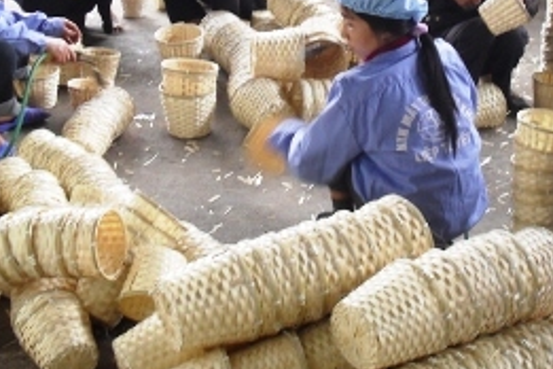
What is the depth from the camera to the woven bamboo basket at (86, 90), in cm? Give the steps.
Edge pixels: (70, 104), (101, 86)
Real size across the view ≈ 13.3 cm
Size in pixels = √((101 − 70)² + (104 − 86)²) = 36 px
Focal length ≈ 960 px
Distance from the camera = focal length × real size ÷ size in pixels = 960 × 13.3 ÷ 36 = 354.7 cm
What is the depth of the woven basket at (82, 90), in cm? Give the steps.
Edge pixels: (70, 104), (101, 86)
Real size across the view ≈ 13.3 cm
Size in pixels = √((101 − 70)² + (104 − 86)²) = 36 px
Distance from the camera = focal length × real size ÷ size in pixels = 960 × 13.3 ÷ 36 = 354.7 cm
